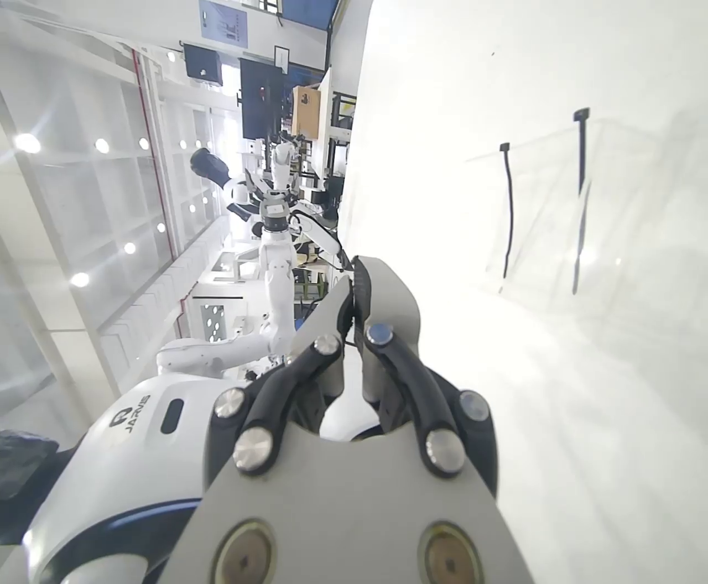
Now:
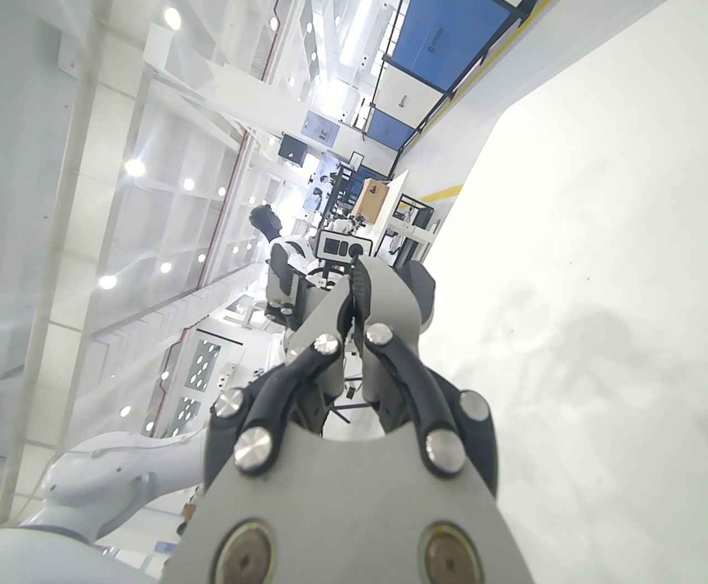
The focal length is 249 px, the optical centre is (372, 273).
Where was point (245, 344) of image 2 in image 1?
[245, 297]
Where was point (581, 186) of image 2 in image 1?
[395, 91]
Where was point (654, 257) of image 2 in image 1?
[411, 135]
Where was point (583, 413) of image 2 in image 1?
[399, 223]
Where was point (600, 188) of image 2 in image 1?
[400, 92]
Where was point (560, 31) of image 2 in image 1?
out of view
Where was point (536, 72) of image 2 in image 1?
out of view
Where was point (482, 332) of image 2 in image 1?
[374, 205]
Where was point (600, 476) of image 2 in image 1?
[402, 245]
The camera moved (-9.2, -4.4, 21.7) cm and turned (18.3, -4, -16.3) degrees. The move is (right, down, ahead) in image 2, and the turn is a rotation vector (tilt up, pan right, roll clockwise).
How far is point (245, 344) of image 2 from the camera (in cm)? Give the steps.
Match in image 1: (245, 297)
Lens distortion: small
Corrected for the turn = (245, 297) rotated by (-18.3, 4, 16.3) degrees = (246, 342)
Parallax in y = 342 - 344 = -2 px, too small to triangulate
Depth ≈ 494.5 cm
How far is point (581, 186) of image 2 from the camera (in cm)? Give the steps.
Match in image 1: (395, 91)
Lens distortion: small
Corrected for the turn = (395, 91) rotated by (-18.3, 4, 16.3) degrees = (441, 204)
Parallax in x = 441 - 581 = -140 px
Pixels from centre = 441 - 372 = 69 px
Depth = (focal length × move right - pixels from centre × move ahead) / parallax = (249 × (-9.2) - 69 × 21.7) / (-140) = (-2290.8 - 1497.3) / (-140) = -3788.1 / (-140) = 27.1 cm
